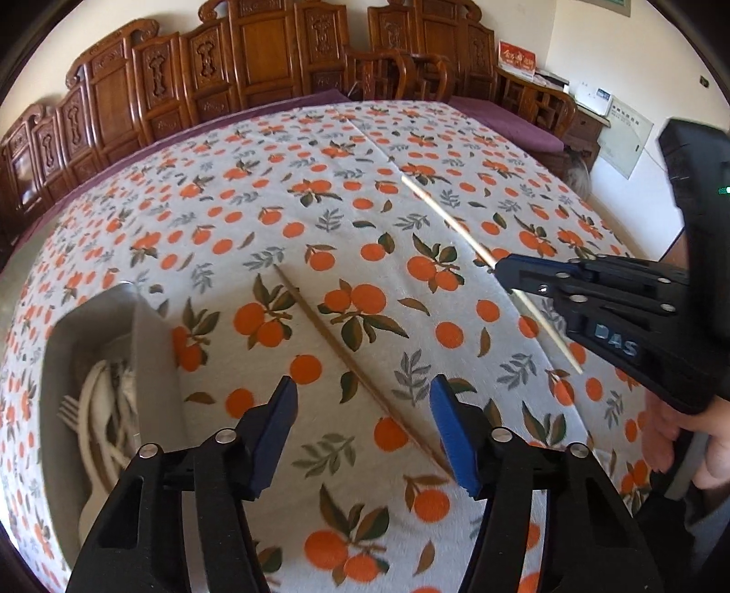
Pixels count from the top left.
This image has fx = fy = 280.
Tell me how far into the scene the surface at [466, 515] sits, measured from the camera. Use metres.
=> Close to 0.12 m.
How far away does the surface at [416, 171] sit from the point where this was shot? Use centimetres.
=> Somewhere near 32 cm.
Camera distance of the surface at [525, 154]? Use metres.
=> Around 0.40 m.
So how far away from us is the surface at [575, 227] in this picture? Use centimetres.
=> The surface at [575, 227] sits about 28 cm away.
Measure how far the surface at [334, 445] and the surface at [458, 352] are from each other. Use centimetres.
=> About 10 cm.
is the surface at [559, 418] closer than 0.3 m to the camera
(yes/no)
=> yes
